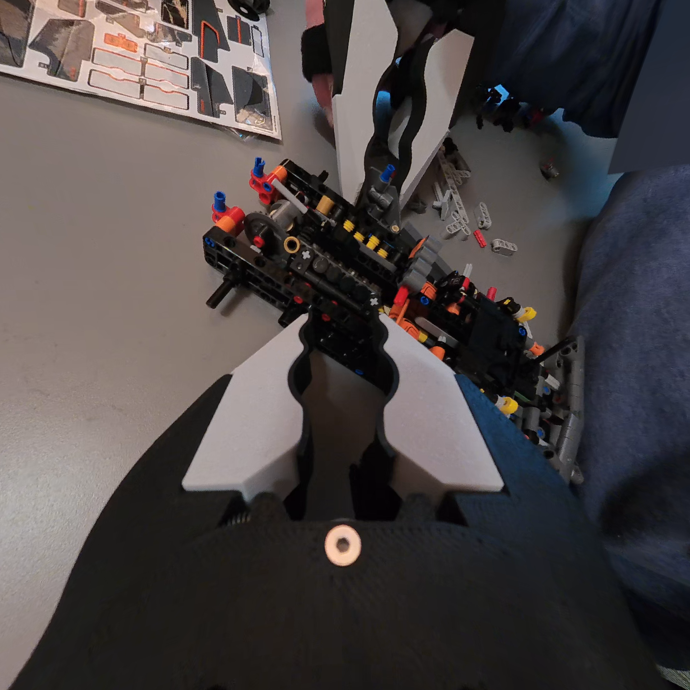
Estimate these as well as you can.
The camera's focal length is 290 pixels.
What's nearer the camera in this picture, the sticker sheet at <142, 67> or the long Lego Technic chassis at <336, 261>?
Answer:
Measured from the camera, the closer of the sticker sheet at <142, 67> and the long Lego Technic chassis at <336, 261> is the long Lego Technic chassis.
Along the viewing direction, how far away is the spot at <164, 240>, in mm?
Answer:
Looking through the camera, the spot at <164, 240> is about 149 millimetres away.
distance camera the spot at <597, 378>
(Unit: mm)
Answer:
Judging by eye, the spot at <597, 378> is 200 millimetres from the camera.
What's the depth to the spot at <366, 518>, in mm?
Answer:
The camera sees the spot at <366, 518> at a depth of 142 millimetres.
